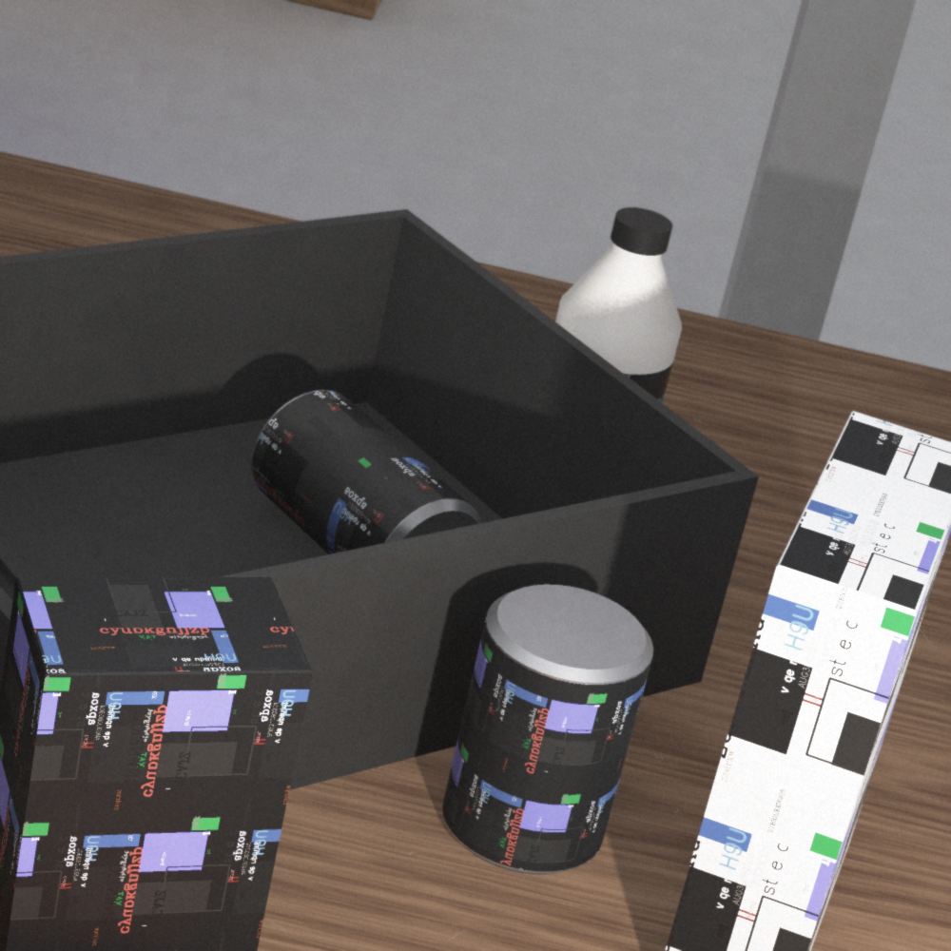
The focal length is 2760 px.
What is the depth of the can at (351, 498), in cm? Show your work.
Real size ≈ 6.5 cm
Edge pixels: (315, 541), (398, 443)
Size in the image = √((398 − 315)² + (541 − 443)²) = 128 px
Distance from the camera = focal length × real size / size in the image = 2760 × 6.5 / 128 = 140.2 cm
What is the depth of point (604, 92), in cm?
441.3
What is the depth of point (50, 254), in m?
1.389
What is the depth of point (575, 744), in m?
1.182
